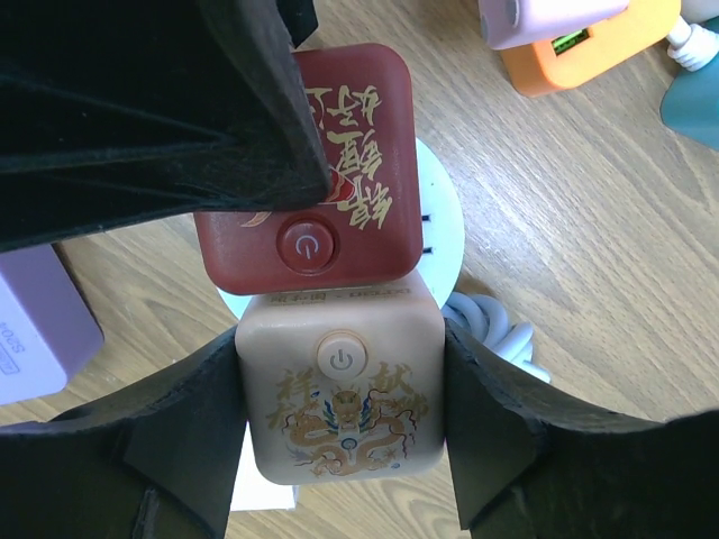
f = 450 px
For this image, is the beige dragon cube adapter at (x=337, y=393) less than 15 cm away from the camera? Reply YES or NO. YES
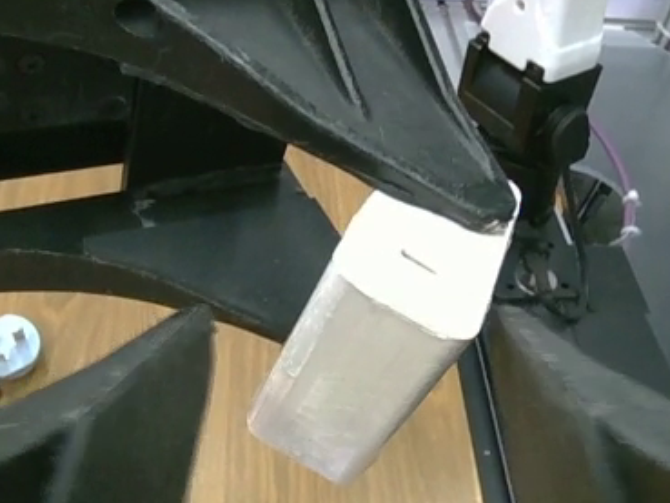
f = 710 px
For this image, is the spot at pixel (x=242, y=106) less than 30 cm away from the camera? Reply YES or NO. YES
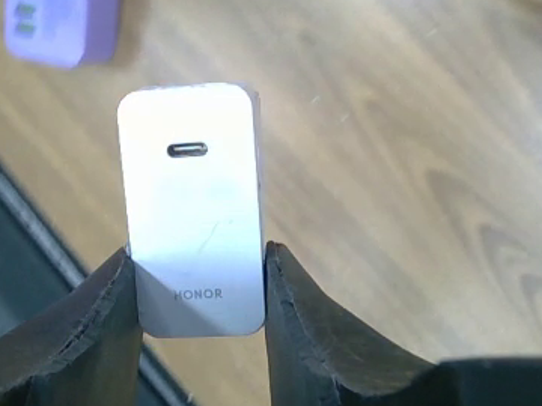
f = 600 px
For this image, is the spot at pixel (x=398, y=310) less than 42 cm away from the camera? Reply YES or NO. YES
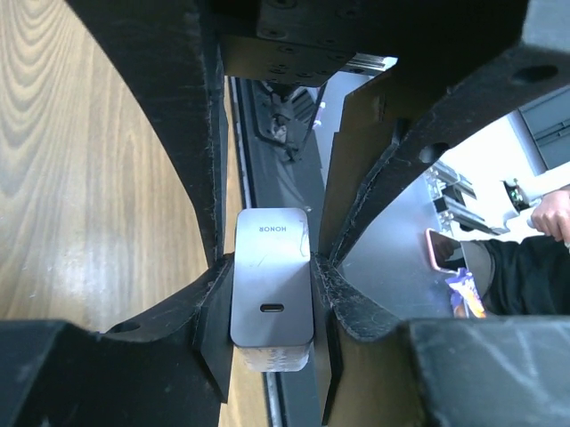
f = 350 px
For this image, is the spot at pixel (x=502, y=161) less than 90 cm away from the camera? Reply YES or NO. NO
